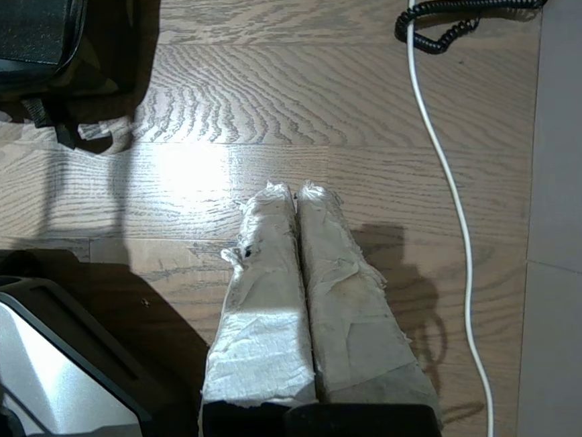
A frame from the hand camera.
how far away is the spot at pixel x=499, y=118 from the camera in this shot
approximately 24 inches
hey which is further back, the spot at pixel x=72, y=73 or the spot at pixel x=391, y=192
the spot at pixel x=391, y=192
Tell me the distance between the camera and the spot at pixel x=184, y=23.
approximately 23 inches
